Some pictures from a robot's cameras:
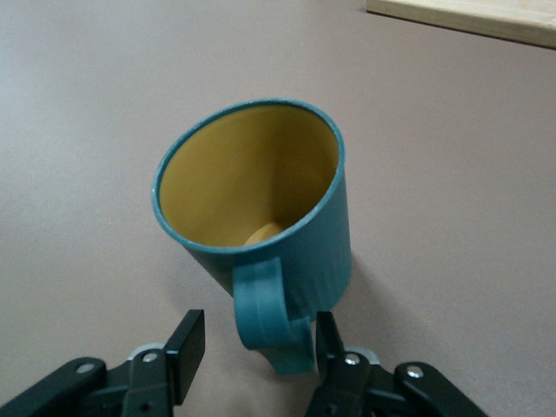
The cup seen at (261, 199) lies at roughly twenty-one centimetres from the camera.
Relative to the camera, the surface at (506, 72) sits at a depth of twenty-seven centimetres.
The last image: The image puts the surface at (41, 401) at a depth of nine centimetres.
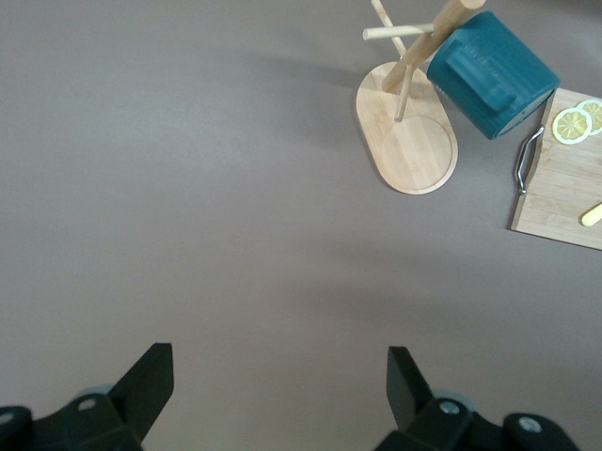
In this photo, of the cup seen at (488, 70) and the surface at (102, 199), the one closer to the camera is the cup seen at (488, 70).
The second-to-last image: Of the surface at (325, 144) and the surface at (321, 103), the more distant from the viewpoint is the surface at (321, 103).
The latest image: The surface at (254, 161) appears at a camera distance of sixty centimetres.
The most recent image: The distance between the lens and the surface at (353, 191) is sixty-one centimetres.
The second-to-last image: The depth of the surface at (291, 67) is thirty-five centimetres.
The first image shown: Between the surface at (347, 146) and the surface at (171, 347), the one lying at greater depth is the surface at (347, 146).
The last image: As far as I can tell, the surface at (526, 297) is sixty-four centimetres from the camera.
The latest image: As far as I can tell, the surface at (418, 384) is twelve centimetres from the camera.
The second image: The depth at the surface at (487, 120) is thirty-four centimetres.
